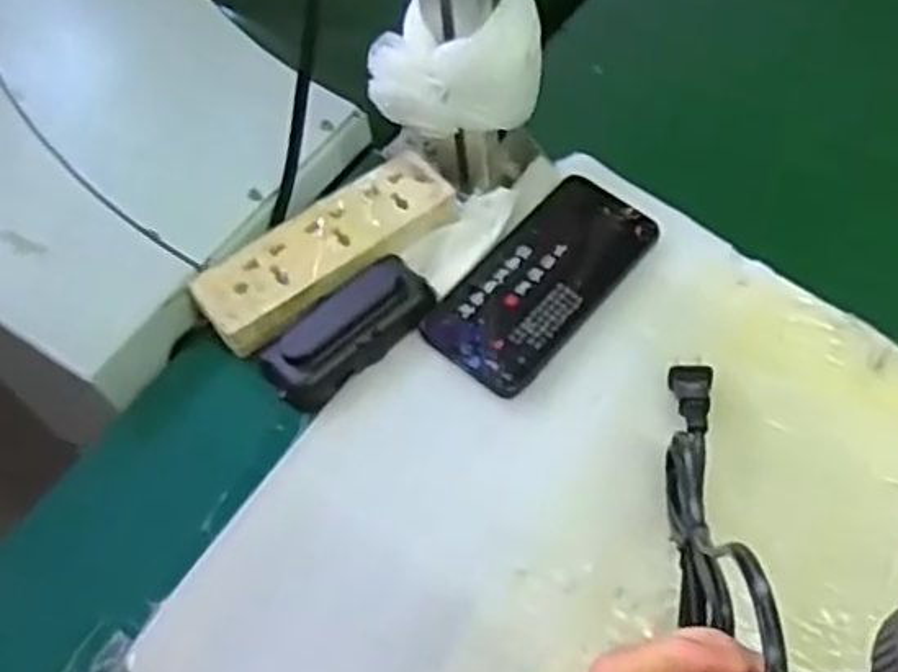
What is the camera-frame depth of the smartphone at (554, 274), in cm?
59.2
